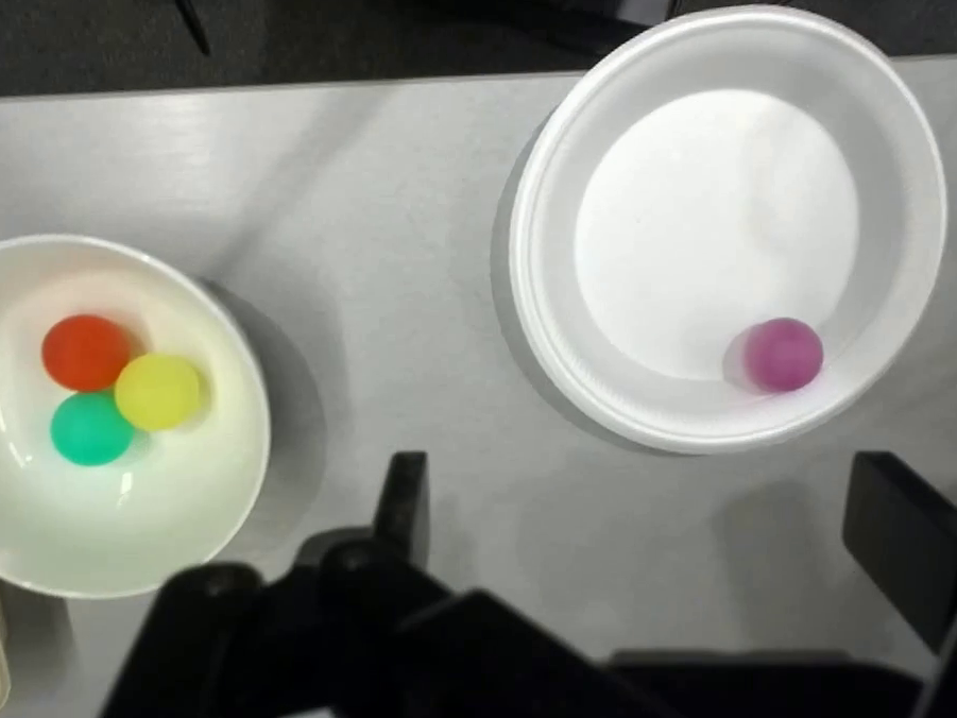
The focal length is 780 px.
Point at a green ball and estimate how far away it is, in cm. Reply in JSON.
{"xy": [91, 429], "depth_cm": 40.0}
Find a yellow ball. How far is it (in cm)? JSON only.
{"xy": [159, 392], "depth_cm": 40.0}
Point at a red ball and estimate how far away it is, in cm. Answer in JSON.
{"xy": [86, 352], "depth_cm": 39.4}
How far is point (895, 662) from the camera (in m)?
0.50
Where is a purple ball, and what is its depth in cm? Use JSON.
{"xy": [783, 354], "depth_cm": 41.7}
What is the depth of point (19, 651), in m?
0.48
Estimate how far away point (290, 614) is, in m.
0.11
